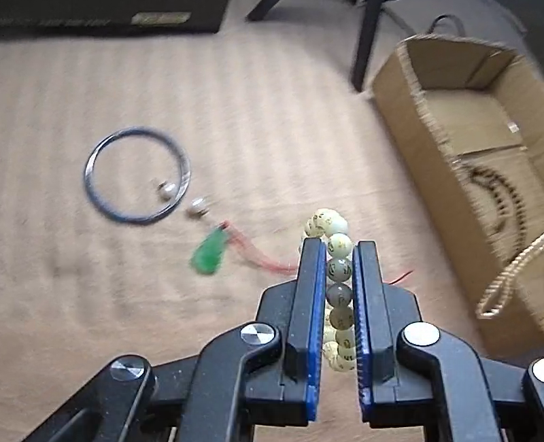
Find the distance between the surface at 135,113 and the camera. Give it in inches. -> 11.3 in.
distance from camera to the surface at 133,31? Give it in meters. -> 0.318 m.
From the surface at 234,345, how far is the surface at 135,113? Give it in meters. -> 0.246 m.
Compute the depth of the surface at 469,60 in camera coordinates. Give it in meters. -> 0.347 m.
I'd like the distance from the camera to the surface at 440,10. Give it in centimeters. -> 44.8 cm.
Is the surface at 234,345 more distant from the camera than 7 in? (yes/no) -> No.
